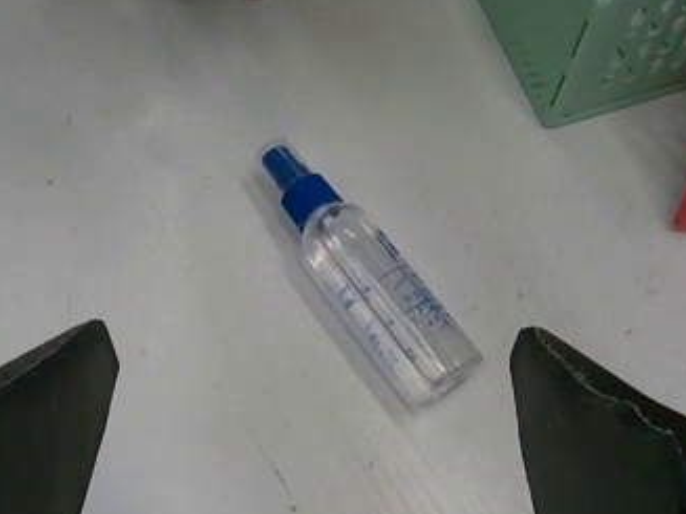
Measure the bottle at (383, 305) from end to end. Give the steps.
Real size ≈ 13.0 cm
Opposite edges: (263, 154), (451, 390)
Apparent size = sqrt((451 - 263)^2 + (390 - 154)^2) = 302 px
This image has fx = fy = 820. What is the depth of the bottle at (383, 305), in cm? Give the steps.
Depth = focal length * real size / apparent size = 820 * 13.0 / 302 = 35.3 cm
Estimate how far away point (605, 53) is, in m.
0.353
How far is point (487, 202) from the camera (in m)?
0.375
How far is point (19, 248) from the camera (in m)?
0.363
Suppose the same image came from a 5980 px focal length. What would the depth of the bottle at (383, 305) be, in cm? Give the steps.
Depth = focal length * real size / apparent size = 5980 * 13.0 / 302 = 257.4 cm
